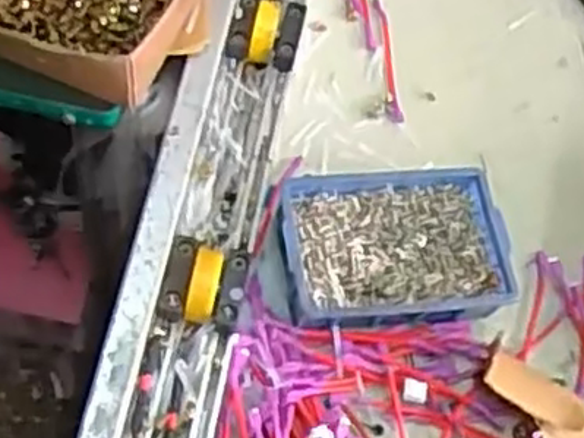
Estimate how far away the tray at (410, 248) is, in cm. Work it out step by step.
Opposite edges: (281, 252), (507, 239)
Real size ≈ 15.7 cm
Apparent size = sqrt((507 - 281)^2 + (252 - 239)^2) = 226 px
Focal length ≈ 910 px
Depth = focal length * real size / apparent size = 910 * 15.7 / 226 = 63.2 cm
